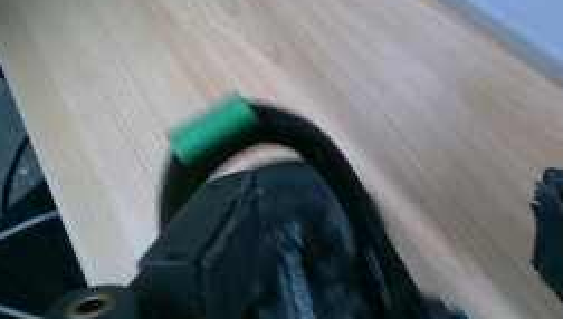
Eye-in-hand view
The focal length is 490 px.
Seen from the camera, pixel (x=132, y=76) lies at a depth of 28 cm.
Measured from the camera, pixel (x=456, y=204) is 18 cm away.
Measured point to point, pixel (x=86, y=97) and pixel (x=168, y=114) are 5 cm apart.
Of pixel (x=168, y=114) and pixel (x=121, y=18), the camera is closer to pixel (x=168, y=114).
When pixel (x=421, y=192) and pixel (x=86, y=97) are compared by camera distance, the farther is pixel (x=86, y=97).
